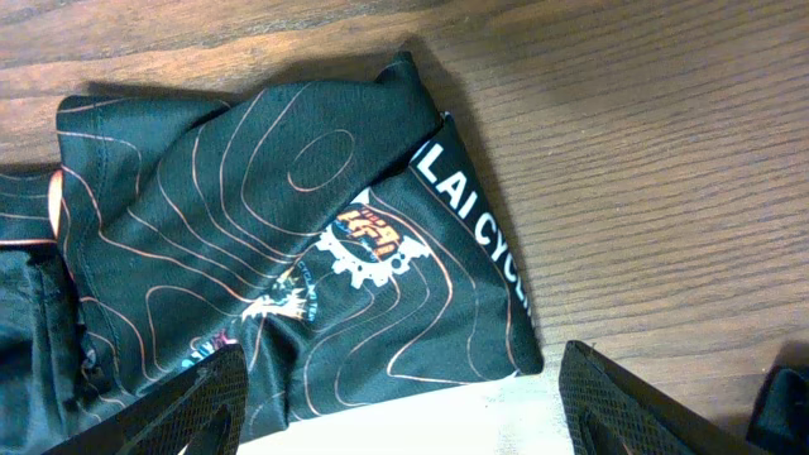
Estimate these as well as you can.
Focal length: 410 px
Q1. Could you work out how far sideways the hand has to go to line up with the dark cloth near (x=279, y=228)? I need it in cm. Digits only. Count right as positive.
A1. -5.5

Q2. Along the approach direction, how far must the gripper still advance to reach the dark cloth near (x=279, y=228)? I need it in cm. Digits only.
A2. 9.7

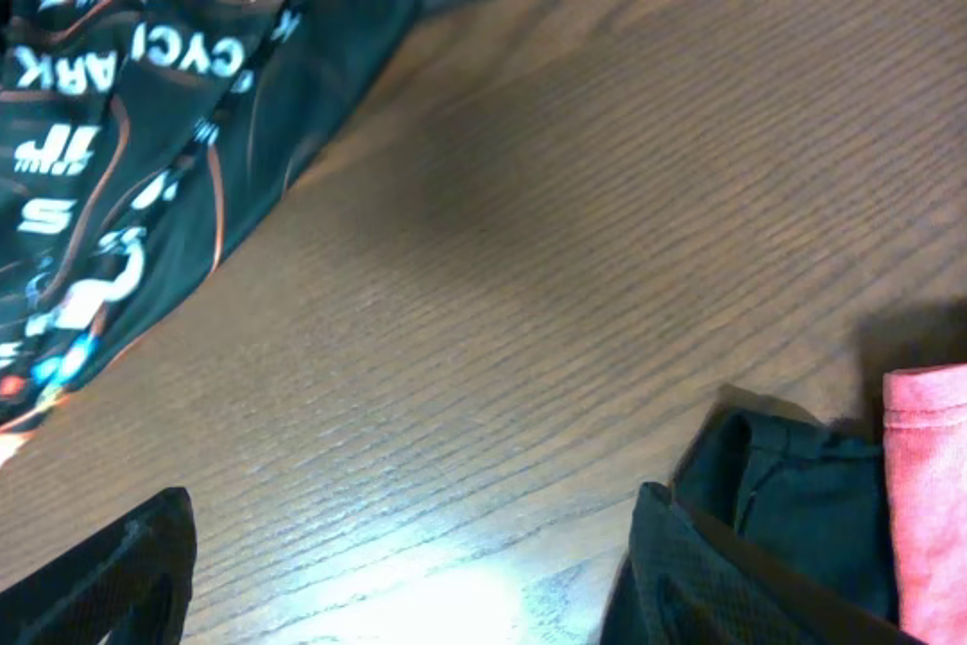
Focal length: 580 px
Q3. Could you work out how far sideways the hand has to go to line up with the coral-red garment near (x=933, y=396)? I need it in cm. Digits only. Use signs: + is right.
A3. +16.8

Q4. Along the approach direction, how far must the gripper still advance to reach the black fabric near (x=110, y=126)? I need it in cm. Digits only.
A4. 16.1

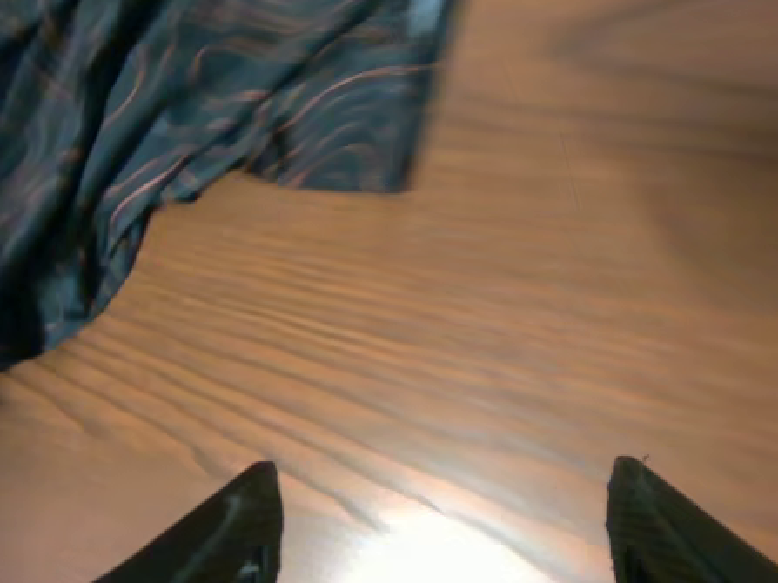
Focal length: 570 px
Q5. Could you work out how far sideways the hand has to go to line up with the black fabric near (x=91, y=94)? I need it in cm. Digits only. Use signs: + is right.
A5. -22.9

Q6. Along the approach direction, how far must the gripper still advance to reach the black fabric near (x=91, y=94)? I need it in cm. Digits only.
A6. 31.2

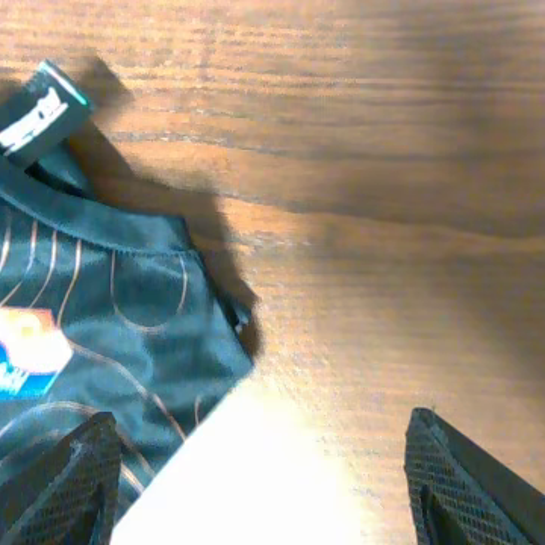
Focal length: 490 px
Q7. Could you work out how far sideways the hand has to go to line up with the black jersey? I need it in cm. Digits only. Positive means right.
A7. -9.8

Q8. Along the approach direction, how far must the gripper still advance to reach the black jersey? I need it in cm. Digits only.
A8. 9.4

